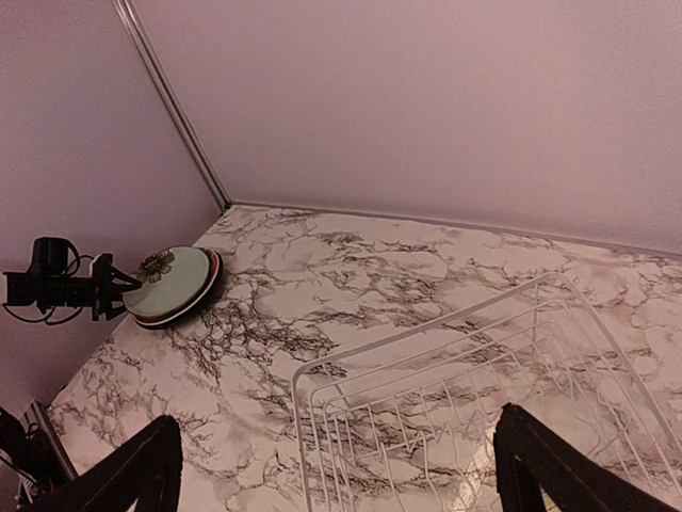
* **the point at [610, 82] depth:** 33.7 centimeters.
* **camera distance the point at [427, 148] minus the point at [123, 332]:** -12.4 centimeters.
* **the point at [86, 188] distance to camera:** 68.6 centimeters.
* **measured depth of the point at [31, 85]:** 52.7 centimeters.
